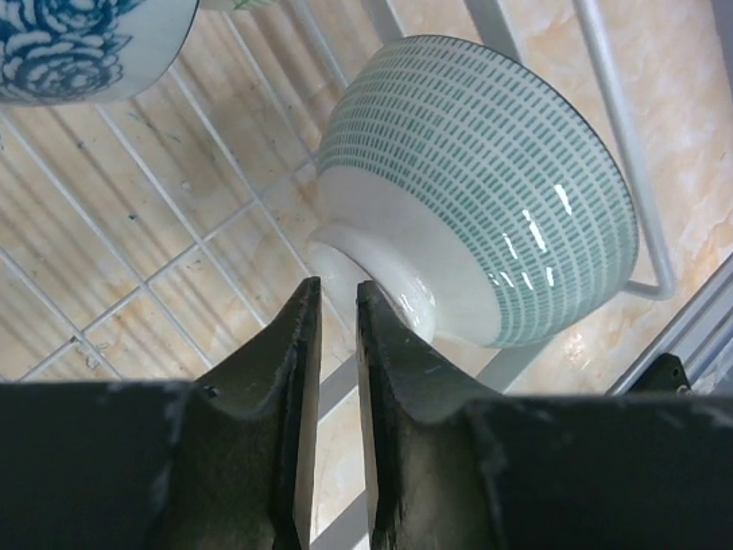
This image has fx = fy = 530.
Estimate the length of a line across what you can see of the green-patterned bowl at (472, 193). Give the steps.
True size ~ 9.4 cm
Opposite edges: (324, 140), (634, 264)
Size in pixels = sqrt((634 - 324)**2 + (264 - 140)**2) = 334 px
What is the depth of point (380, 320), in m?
0.111
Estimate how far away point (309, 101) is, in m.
0.251
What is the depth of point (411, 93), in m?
0.138
